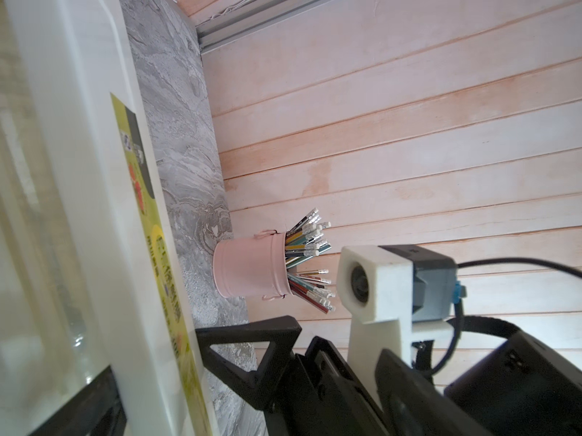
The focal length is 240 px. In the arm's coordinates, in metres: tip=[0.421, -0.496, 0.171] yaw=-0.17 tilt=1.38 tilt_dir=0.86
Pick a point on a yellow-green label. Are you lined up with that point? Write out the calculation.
Yellow-green label: at (131, 140)
Spot straight below the gripper: (17, 366)
Error right in the picture ≈ -0.059 m (measured parallel to the ground, though from here the point appears right of the landing spot)
Error up in the picture ≈ 0.063 m
Picture right, in the arm's axes = (cos(yaw), sin(yaw)) = (cos(-0.17), sin(-0.17)) = (0.986, -0.169)
Picture up, in the arm's axes = (-sin(yaw), cos(yaw)) = (0.169, 0.986)
Move = error right × picture right + error up × picture up = -0.059 × (0.986, -0.169) + 0.063 × (0.169, 0.986) = (-0.048, 0.072) m
Target = tip + move = (0.421, -0.496) + (-0.048, 0.072) = (0.373, -0.424) m
Distance to move = √((-0.048)² + 0.072²) = 0.087 m
Lined up (within 0.02 m)? 0.087 ≥ 0.02, so no
